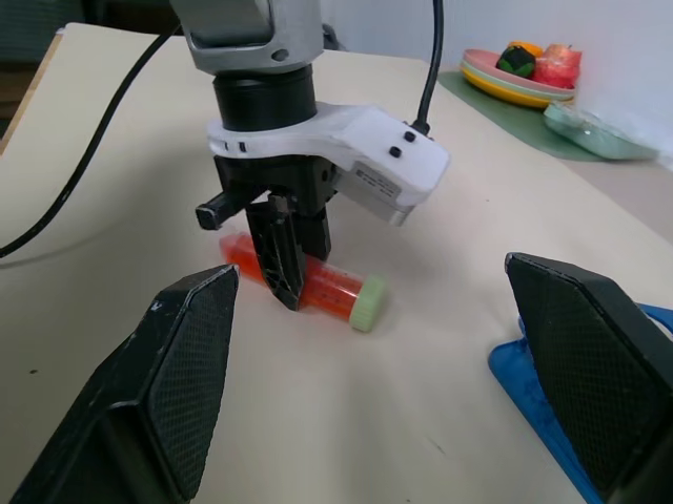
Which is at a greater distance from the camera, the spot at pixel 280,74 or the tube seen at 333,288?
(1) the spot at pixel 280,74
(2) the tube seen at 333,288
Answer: 2
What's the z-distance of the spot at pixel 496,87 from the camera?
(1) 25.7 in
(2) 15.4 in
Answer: 1
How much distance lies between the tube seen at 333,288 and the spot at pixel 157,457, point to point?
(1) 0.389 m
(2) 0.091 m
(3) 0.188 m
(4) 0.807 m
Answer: 3
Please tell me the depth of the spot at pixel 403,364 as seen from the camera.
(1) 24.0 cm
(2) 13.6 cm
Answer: 1
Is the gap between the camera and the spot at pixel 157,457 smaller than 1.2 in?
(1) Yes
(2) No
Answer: 2
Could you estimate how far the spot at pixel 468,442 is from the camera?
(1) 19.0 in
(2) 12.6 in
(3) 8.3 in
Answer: 3
